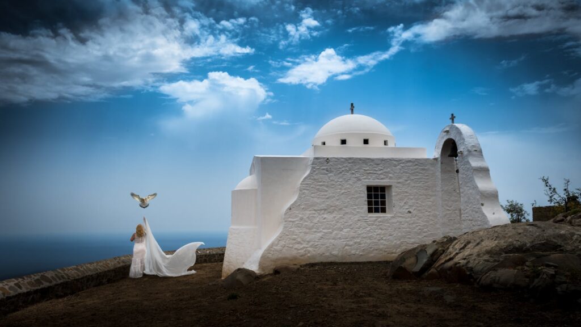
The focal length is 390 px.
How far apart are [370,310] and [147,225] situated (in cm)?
865

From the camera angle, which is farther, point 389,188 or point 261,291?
point 389,188

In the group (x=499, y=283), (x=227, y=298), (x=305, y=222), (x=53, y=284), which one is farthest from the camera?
(x=305, y=222)

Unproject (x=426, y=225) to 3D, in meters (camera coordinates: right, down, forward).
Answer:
(4.40, 1.99, 12.70)

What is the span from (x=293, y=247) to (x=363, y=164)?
3.48 meters

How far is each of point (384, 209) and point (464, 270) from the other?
196 inches

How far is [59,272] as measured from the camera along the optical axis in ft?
34.4

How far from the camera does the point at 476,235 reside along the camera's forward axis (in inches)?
350

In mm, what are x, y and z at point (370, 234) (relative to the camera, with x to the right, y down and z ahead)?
(2515, 2231, 12328)

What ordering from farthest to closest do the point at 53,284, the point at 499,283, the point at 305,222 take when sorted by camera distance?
the point at 305,222, the point at 53,284, the point at 499,283

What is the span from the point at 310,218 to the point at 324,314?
216 inches

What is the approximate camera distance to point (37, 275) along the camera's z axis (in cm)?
985

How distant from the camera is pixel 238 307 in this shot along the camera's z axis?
7488 mm

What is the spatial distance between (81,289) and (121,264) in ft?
6.90

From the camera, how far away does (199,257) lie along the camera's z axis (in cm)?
1694

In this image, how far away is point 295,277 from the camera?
985cm

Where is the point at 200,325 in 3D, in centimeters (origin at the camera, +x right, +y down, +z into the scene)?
(-153, 273, 665)

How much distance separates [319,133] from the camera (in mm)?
15508

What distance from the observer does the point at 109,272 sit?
12.2 meters

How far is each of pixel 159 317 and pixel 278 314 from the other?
237 centimetres

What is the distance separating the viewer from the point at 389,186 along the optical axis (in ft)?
42.2

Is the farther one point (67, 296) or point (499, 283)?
point (67, 296)

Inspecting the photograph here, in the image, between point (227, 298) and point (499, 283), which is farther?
point (227, 298)
